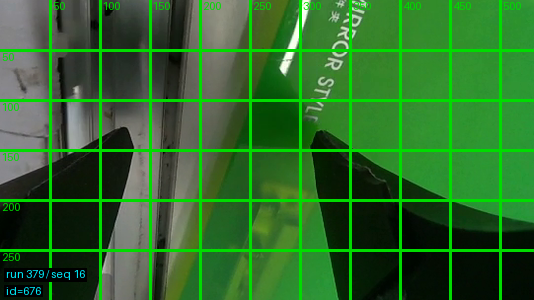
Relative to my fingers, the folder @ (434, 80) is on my right.
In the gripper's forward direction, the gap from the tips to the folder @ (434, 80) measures 2.3 centimeters.
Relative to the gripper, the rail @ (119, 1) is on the left.
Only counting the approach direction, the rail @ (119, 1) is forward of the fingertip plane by 2.6 centimeters.
